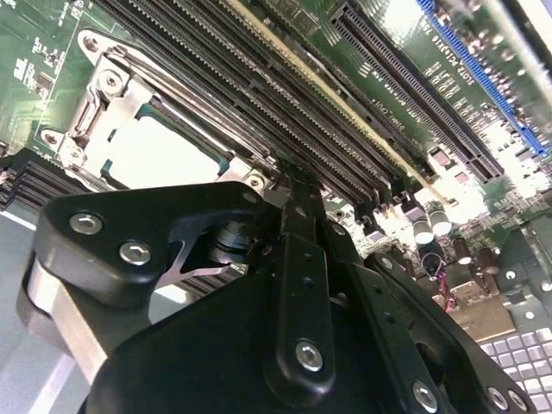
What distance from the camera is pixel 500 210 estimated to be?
155mm

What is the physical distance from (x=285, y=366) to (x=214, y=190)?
6.2 centimetres

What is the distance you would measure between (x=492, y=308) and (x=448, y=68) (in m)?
0.12

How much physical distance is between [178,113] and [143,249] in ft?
0.26

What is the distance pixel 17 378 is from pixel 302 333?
161mm

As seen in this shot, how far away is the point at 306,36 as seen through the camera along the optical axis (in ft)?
0.38

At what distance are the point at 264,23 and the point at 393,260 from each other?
9.2 centimetres

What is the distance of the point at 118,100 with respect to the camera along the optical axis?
132mm

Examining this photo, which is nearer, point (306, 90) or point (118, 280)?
point (118, 280)

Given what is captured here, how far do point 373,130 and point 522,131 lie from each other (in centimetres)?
5.3

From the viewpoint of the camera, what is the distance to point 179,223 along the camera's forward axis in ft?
0.28

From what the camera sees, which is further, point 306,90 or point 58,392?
point 58,392

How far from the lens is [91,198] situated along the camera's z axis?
7.7cm

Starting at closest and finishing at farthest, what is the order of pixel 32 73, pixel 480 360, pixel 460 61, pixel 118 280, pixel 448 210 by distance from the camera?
1. pixel 118 280
2. pixel 480 360
3. pixel 460 61
4. pixel 32 73
5. pixel 448 210

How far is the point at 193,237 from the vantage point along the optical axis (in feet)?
0.31

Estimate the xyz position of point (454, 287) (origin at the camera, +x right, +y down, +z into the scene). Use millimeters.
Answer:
(92, 42, 174)

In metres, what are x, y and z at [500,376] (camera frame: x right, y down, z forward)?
(0.056, 0.042, 0.083)

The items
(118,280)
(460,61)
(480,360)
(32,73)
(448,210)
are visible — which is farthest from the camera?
(448,210)

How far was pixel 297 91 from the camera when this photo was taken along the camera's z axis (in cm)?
12.6

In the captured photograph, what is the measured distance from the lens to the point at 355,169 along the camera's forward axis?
0.15m

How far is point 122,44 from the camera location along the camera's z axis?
0.404 ft

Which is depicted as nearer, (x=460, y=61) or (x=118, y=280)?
(x=118, y=280)

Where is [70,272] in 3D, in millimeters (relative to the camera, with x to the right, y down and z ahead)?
(-40, 13, 67)
